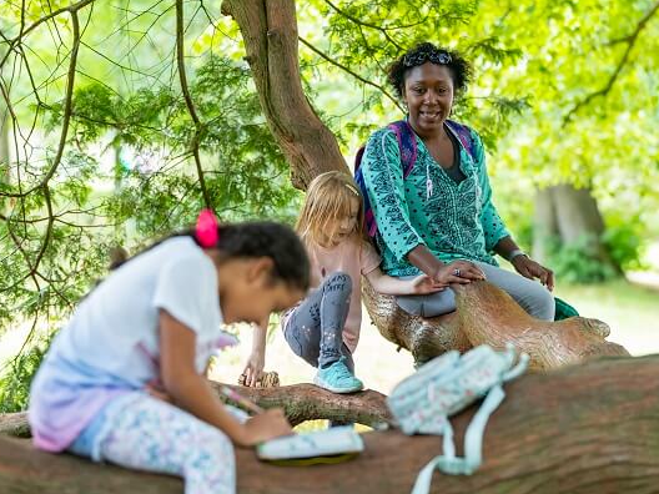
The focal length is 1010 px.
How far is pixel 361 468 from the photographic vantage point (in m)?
2.53

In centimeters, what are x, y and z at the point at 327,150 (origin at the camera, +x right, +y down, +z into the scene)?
(-1, -48, 498)

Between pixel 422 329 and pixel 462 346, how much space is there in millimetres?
242

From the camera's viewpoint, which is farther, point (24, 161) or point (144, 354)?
point (24, 161)

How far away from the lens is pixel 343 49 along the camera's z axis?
588cm

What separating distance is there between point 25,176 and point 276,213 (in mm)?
1331

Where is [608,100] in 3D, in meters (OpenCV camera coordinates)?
(2.90, -1.52, 10.51)

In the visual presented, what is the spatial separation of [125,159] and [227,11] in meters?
0.94

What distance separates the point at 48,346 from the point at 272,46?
1.85m

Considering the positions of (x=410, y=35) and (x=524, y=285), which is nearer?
(x=524, y=285)

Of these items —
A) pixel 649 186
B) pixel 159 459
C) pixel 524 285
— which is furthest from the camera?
pixel 649 186

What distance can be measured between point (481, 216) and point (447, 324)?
695mm

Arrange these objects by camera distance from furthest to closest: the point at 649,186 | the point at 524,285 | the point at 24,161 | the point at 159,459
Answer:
the point at 649,186 > the point at 24,161 > the point at 524,285 > the point at 159,459

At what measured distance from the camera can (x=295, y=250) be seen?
2.55 m

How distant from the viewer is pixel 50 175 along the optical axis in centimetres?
515

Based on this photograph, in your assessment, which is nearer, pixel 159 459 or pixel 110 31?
pixel 159 459

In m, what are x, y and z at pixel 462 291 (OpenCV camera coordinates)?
(0.53, 0.18, 4.05)

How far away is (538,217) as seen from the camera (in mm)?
17591

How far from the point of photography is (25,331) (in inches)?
216

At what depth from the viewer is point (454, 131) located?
15.4 ft

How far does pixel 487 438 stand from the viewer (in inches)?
102

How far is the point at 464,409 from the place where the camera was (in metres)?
2.69

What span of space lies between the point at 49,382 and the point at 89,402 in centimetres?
11
